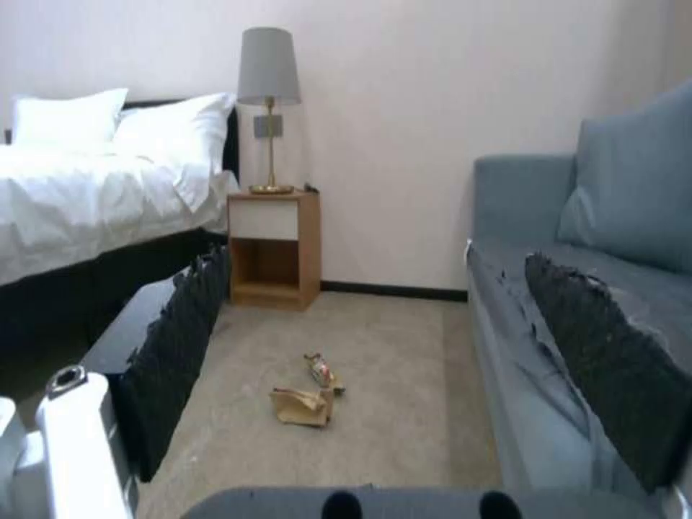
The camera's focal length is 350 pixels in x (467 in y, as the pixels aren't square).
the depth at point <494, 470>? 85.6 cm
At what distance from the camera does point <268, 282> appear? 204.6 cm
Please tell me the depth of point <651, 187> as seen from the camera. 109.7 cm
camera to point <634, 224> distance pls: 113.7 cm
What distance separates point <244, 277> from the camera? 194.0 cm
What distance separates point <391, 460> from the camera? 87.9 cm
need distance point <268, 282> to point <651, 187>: 172.6 cm
